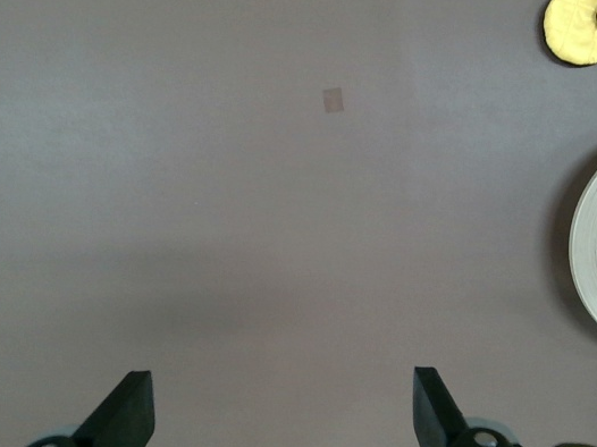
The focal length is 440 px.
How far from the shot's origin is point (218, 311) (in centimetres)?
59.3

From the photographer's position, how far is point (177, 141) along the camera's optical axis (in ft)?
1.87

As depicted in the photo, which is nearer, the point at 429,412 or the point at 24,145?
the point at 429,412

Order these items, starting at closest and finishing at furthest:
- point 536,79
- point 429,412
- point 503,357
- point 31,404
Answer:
point 429,412, point 536,79, point 503,357, point 31,404

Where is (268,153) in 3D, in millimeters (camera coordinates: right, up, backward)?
(-38, 90, -564)

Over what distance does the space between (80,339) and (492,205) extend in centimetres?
57.8

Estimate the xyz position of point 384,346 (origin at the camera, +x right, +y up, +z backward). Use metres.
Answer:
(0.114, -0.162, -0.582)

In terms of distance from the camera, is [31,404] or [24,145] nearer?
[24,145]

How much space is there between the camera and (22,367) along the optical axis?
62.4 centimetres

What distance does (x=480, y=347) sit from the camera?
573mm

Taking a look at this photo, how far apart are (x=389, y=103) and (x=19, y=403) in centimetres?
65.1

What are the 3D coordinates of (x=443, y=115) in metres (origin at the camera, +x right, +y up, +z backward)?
(0.182, 0.137, -0.543)

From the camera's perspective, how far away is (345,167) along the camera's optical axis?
558 millimetres

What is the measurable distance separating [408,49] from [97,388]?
614 millimetres

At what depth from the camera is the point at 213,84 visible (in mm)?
559

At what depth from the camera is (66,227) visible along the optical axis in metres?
0.60

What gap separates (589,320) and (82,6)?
2.530 feet

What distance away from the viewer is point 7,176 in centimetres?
59.4

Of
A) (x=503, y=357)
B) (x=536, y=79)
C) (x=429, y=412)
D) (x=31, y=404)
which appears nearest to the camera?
(x=429, y=412)

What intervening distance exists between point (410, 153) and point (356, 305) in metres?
0.21

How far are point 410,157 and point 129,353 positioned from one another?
0.46 m

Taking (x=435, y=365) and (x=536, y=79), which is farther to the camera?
(x=435, y=365)

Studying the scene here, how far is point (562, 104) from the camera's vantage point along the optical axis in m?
0.53
